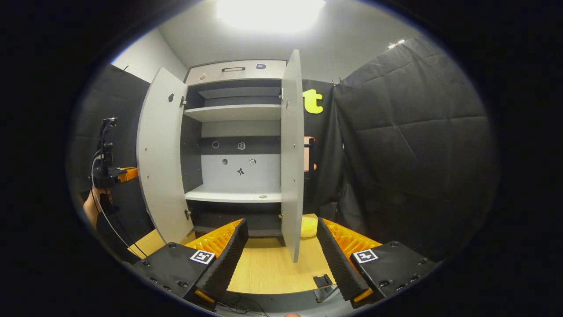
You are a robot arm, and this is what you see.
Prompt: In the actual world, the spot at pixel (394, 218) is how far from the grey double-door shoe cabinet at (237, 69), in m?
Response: around 1.161 meters

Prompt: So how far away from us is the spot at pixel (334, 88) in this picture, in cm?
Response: around 109.1 centimeters

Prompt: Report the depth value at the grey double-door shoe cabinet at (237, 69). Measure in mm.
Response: around 493 millimeters

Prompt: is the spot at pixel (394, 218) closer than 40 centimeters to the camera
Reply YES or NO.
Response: NO

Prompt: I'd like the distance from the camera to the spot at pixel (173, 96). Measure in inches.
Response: around 15.8 inches

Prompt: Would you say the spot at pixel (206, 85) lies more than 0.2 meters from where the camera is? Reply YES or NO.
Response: YES

